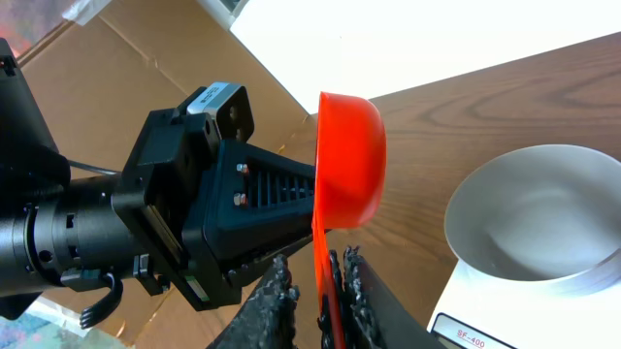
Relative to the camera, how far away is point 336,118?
0.110m

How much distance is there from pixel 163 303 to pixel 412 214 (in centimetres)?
73.4

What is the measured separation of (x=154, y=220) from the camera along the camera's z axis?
0.126 meters

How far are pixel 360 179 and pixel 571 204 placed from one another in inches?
9.26

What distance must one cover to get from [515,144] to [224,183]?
0.370 metres

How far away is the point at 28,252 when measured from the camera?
0.463 feet

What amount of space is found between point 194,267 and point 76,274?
55 mm

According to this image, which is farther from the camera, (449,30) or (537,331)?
(449,30)

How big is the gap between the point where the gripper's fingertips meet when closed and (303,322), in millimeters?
372

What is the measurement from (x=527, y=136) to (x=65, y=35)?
951mm

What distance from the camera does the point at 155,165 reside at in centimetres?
12.9

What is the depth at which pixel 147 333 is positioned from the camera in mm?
787

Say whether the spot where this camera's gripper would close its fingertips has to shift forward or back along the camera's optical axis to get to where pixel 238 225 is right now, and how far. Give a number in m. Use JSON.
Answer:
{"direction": "forward", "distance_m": 0.040}

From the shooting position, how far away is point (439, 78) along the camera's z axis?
60.1 cm

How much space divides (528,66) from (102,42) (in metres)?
0.901

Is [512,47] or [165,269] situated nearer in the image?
[165,269]

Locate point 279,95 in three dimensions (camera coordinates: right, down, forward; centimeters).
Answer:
(-8.7, -24.5, 99.7)

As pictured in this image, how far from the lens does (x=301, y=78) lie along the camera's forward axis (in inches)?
35.40

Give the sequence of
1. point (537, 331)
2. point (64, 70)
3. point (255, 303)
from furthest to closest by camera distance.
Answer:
point (64, 70), point (537, 331), point (255, 303)

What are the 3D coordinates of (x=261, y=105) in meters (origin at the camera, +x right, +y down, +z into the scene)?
(-0.141, -0.208, 0.970)

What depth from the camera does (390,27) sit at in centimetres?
57.8

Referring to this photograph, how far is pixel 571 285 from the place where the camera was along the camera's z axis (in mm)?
185

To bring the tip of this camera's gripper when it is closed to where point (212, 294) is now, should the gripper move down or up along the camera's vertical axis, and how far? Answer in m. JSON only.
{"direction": "down", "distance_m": 0.028}

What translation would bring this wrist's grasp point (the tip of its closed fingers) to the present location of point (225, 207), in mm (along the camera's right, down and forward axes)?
(-36, -19, 45)

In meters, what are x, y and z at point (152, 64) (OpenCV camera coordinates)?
(-0.406, -0.285, 0.823)

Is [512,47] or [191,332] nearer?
[512,47]

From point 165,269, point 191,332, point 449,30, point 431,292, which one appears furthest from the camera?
point 191,332
